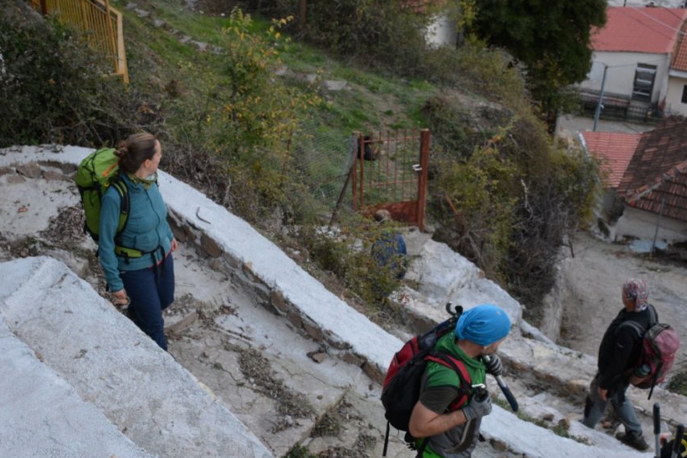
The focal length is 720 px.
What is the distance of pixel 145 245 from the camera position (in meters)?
3.77

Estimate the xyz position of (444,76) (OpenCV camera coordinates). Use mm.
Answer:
(2571, -3874, 18858)

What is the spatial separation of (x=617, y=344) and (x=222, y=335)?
9.42 ft

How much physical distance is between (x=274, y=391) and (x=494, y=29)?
2059 centimetres

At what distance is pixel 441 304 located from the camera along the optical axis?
824 centimetres

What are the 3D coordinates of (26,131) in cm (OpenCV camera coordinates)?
(-278, -85, 626)

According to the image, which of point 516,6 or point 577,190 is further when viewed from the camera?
point 516,6

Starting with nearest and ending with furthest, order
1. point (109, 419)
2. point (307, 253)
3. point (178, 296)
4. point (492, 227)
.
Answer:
point (109, 419)
point (178, 296)
point (307, 253)
point (492, 227)

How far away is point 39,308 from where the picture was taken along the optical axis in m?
3.78

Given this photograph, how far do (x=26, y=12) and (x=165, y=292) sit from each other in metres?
4.62

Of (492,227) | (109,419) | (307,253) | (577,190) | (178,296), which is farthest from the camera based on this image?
(577,190)

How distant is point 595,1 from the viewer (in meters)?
22.9

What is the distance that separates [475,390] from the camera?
3.22m

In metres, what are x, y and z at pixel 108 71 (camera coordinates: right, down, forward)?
(-2.19, -1.46, 6.71)

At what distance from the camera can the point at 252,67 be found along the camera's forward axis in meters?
7.48

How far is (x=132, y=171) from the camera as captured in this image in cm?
360

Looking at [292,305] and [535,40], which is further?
[535,40]

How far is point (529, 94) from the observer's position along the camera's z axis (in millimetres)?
22163

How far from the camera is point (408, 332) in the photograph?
22.9 feet

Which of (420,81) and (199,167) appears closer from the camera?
(199,167)

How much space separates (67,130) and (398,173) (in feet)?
24.0

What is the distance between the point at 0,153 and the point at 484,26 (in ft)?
64.2

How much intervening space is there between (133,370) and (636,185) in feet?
59.8
